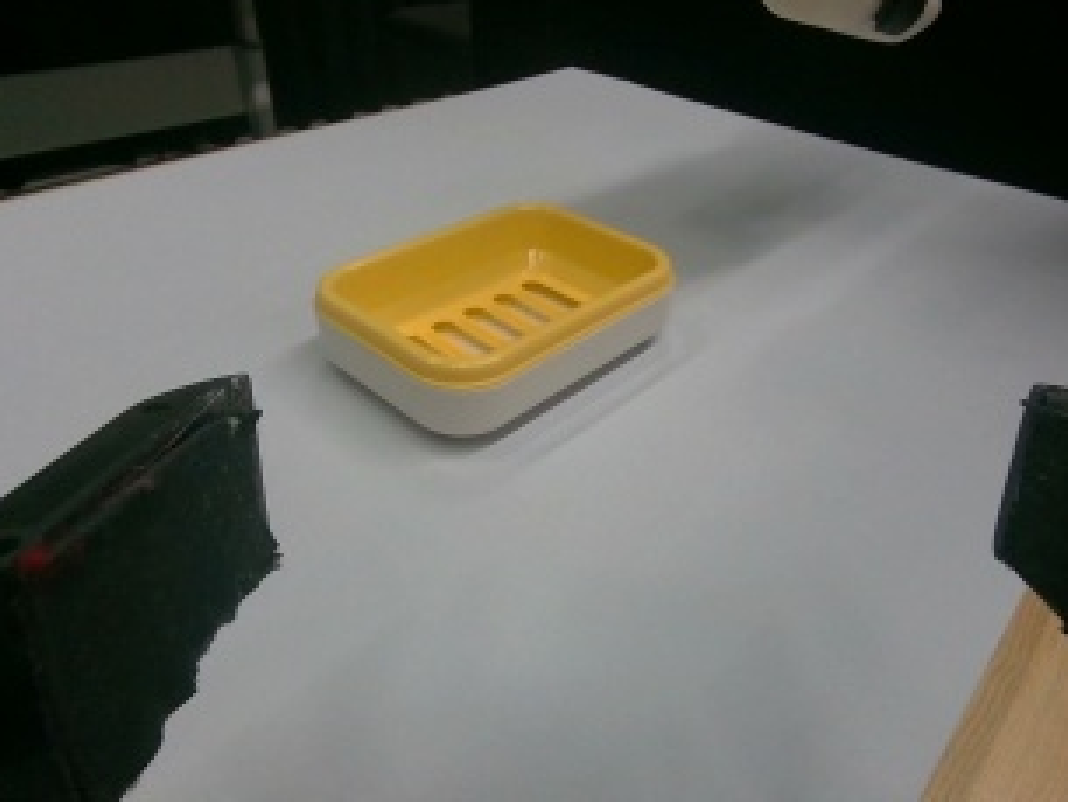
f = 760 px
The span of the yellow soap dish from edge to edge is 134 mm.
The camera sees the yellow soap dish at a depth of 323 mm.
